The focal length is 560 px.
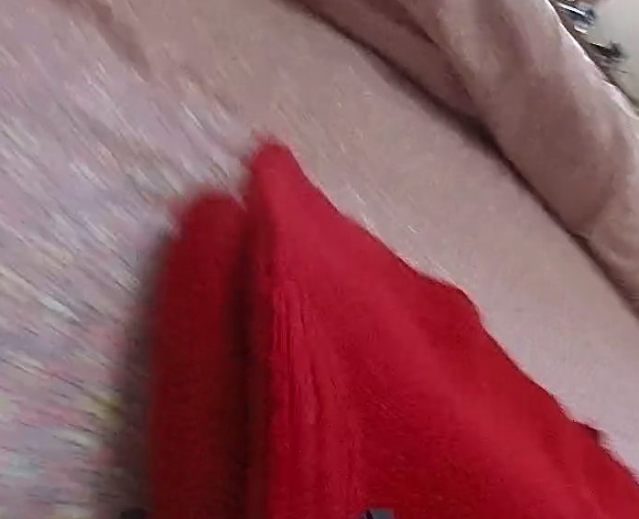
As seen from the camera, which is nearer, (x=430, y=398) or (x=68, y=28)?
(x=430, y=398)

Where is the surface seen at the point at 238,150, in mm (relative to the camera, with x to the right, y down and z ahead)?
(-38, -53, 268)

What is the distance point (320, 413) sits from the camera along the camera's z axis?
0.421ft

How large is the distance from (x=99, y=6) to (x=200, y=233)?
0.181m

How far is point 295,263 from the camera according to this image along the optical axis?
6.52 inches

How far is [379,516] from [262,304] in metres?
0.064

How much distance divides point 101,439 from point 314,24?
0.421 m

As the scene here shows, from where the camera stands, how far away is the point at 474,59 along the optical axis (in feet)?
1.572

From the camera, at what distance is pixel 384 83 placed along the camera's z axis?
49.4 cm

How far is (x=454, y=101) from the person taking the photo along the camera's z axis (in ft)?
1.723

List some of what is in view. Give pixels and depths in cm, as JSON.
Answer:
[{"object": "red knitted garment", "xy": [331, 459], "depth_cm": 12.0}]

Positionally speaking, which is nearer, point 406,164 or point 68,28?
point 68,28

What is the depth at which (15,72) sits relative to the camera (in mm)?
196

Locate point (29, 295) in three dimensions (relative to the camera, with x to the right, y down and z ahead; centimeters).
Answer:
(-8.1, 0.7, 14.3)

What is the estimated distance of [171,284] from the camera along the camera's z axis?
16.8 centimetres

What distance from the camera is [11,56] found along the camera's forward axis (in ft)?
0.660

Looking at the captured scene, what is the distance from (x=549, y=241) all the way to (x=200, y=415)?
1.855 feet

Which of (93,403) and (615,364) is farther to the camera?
(615,364)
